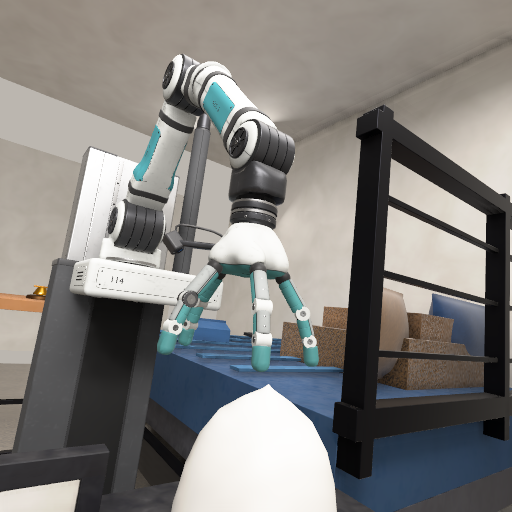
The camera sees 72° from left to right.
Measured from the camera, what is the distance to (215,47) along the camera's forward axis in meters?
2.554

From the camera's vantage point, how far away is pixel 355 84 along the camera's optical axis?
2765 millimetres

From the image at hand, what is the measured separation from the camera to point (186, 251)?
1065 mm

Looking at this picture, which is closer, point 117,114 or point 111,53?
point 111,53

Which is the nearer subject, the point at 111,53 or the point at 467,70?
the point at 467,70

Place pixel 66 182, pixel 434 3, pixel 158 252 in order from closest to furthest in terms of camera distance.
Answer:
1. pixel 158 252
2. pixel 434 3
3. pixel 66 182

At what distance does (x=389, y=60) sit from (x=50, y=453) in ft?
9.401

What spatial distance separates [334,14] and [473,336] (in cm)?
199.4

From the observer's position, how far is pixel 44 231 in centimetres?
484.5

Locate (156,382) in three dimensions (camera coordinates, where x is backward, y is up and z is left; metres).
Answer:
(-1.538, -0.553, 0.435)

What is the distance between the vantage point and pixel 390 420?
750 mm

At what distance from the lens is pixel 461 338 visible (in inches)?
59.33

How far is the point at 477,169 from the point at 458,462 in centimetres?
181.6

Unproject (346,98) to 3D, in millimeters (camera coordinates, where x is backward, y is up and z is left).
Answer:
(-2949, 1320, -758)

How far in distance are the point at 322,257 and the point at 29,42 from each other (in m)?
2.914

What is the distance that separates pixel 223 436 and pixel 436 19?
260.1 centimetres

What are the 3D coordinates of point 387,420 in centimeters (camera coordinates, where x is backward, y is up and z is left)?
(-74.4, -34.8, -27.8)

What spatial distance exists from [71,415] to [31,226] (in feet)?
15.551

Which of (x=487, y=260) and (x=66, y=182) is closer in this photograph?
(x=487, y=260)

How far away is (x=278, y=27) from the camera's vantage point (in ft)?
7.578

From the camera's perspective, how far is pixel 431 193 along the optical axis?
2412 mm

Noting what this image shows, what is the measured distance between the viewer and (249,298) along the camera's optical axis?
3.911 meters

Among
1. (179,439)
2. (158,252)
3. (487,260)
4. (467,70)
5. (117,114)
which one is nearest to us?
(158,252)
